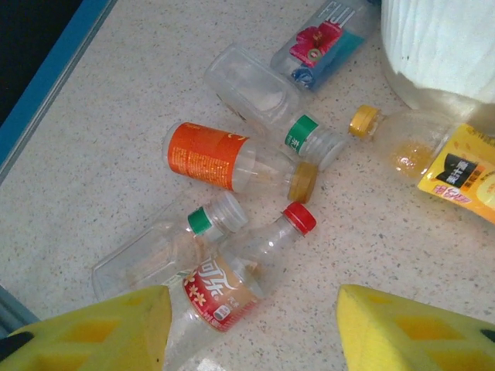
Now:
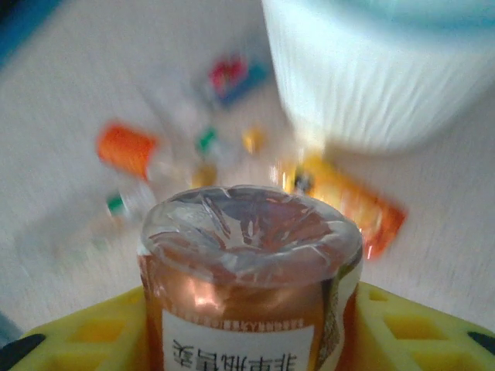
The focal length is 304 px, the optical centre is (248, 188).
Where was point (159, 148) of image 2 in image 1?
[244, 146]
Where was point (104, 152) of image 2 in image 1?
[178, 161]
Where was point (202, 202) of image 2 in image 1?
moved
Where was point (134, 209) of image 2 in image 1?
[223, 226]
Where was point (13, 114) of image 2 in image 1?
[72, 134]
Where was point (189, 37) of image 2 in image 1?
[251, 17]
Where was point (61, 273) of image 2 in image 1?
hidden
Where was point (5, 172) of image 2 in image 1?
[70, 198]
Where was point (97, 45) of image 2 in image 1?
[149, 47]
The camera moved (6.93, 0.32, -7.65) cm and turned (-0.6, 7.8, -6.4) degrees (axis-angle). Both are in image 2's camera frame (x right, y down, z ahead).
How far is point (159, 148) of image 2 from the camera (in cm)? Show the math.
In image 1: (244, 146)
Lens distortion: small
Without the rotation = (244, 146) rotated by (0.6, -7.8, 6.4) degrees = (207, 140)
Disparity in x = 207 − 159 = 48 px
Pixels from centre = 207 − 248 = -41 px
Depth = (focal length × move right − pixels from centre × move ahead) / disparity = (304 × 6.93 − (-41) × (-7.65)) / 48 = (2106.72 − 313.65) / 48 = 1793.07 / 48 = 37.4 cm
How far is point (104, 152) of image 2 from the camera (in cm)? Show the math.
In image 1: (178, 161)
Lens distortion: small
Without the rotation = (178, 161) rotated by (0.6, -7.8, 6.4) degrees = (137, 146)
Disparity in x = 137 − 104 = 33 px
Pixels from centre = 137 − 248 = -111 px
Depth = (focal length × move right − pixels from centre × move ahead) / disparity = (304 × 6.93 − (-111) × (-7.65)) / 33 = (2106.72 − 849.15) / 33 = 1257.57 / 33 = 38.1 cm
